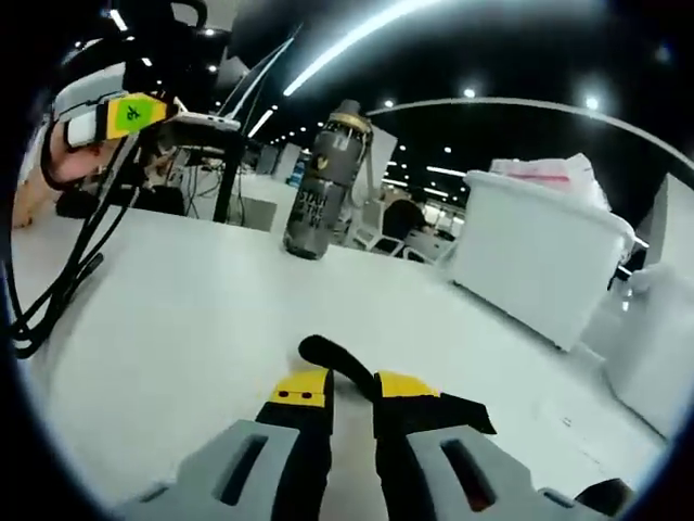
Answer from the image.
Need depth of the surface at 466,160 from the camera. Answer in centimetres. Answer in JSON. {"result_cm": 423.0}
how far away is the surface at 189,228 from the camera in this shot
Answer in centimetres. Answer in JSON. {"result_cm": 25.8}
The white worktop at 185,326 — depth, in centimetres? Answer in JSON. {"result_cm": 10.8}
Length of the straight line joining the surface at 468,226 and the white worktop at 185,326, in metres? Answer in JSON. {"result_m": 0.531}
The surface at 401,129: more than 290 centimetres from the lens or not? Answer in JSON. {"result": true}
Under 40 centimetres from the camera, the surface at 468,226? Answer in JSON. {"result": false}
